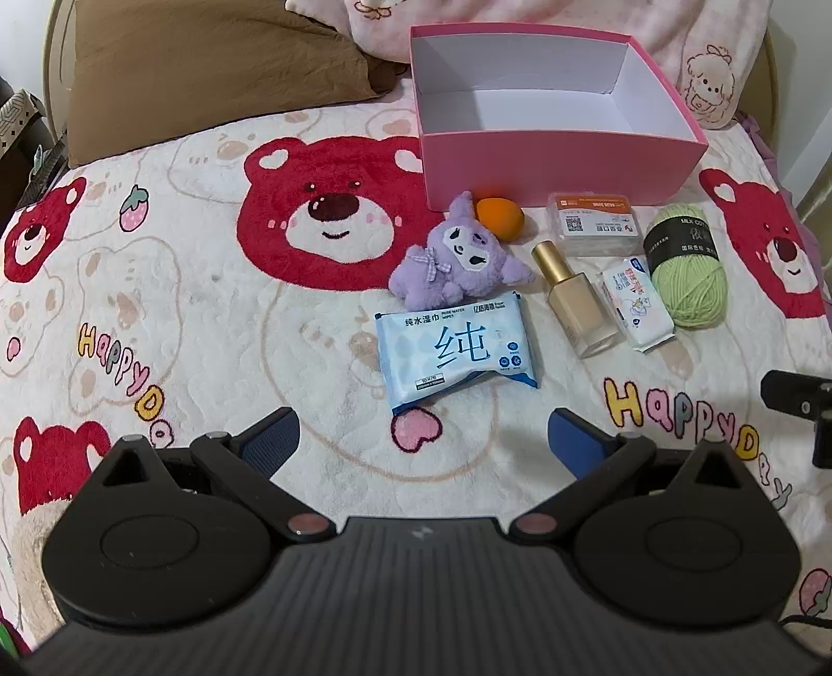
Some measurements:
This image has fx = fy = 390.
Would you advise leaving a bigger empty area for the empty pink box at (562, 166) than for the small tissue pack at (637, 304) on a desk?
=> yes
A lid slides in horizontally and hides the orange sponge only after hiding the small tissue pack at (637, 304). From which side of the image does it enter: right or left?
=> right
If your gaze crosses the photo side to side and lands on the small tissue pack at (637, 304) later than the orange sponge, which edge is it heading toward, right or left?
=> right
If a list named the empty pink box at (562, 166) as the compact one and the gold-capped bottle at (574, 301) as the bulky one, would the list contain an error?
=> yes
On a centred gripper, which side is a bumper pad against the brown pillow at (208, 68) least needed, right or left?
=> right
